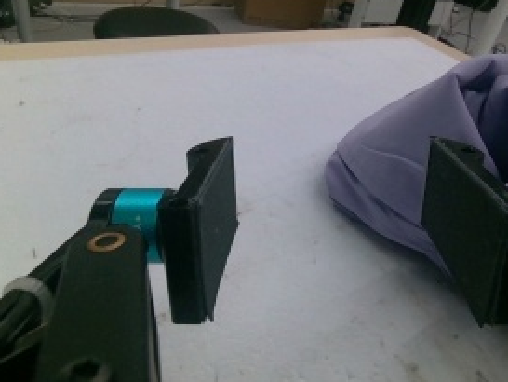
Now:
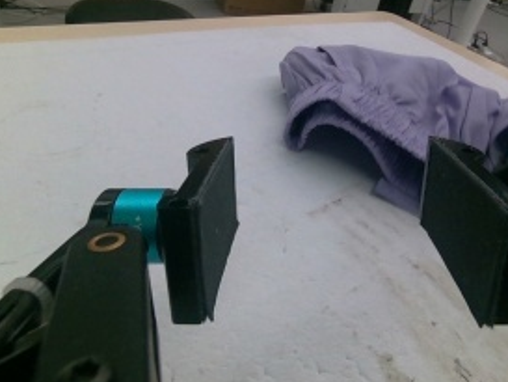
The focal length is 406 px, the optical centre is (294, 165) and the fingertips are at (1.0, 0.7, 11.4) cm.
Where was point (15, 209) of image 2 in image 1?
[70, 216]
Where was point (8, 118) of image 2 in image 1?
[58, 130]
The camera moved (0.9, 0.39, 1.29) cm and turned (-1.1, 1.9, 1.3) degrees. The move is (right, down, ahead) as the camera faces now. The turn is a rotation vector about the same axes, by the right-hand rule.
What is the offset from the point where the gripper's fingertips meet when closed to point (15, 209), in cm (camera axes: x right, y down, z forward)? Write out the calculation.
In image 1: (70, 216)
Lens distortion: small
Corrected for the turn = (70, 216) rotated by (1.1, -1.9, -1.3) degrees = (54, 214)
Shift in x = 54 - 15 = 39 px
Pixels from centre = 54 - 294 = -240 px
Depth = (focal length · move right - pixels from centre · move ahead) / shift = (406 · 0.9 - (-240) · 1.29) / 39 = (365.4 - (-309.6)) / 39 = 675 / 39 = 17.3 cm
Right of the camera = (x - centre x) · depth / focal length = (15 - 294) · 17.3 / 406 = -11.9 cm
Down from the camera = (y - centre y) · depth / focal length = (209 - 165) · 17.3 / 406 = 1.9 cm
Offset = (right, down, depth) - fingertips = (-11.9, 1.9, 17.3) - (1.0, 0.7, 11.4) = (-12.9, 1.2, 5.9) cm
Between the fingers? no
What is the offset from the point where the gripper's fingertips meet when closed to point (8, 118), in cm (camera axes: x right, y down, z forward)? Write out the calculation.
In image 1: (58, 130)
Lens distortion: small
Corrected for the turn = (58, 130) rotated by (1.1, -1.9, -1.3) degrees = (38, 127)
Shift in x = 38 - 8 = 30 px
Pixels from centre = 38 - 294 = -256 px
Depth = (focal length · move right - pixels from centre · move ahead) / shift = (406 · 0.9 - (-256) · 1.29) / 30 = (365.4 - (-330.24)) / 30 = 695.64 / 30 = 23.2 cm
Right of the camera ≈ -16.6 cm
Down from the camera ≈ -2.7 cm
Offset = (right, down, depth) - fingertips = (-16.6, -2.7, 23.2) - (1.0, 0.7, 11.4) = (-17.6, -3.4, 11.8) cm
Between the fingers? no
